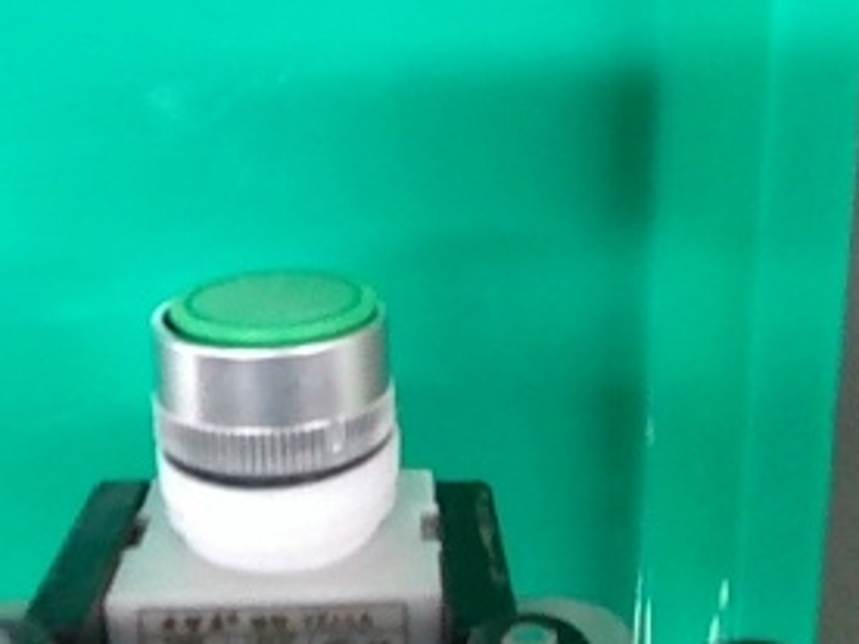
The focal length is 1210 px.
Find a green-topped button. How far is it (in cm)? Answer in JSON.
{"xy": [253, 306], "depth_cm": 14.8}
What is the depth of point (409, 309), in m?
0.218
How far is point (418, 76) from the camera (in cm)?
20.9
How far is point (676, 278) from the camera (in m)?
0.208
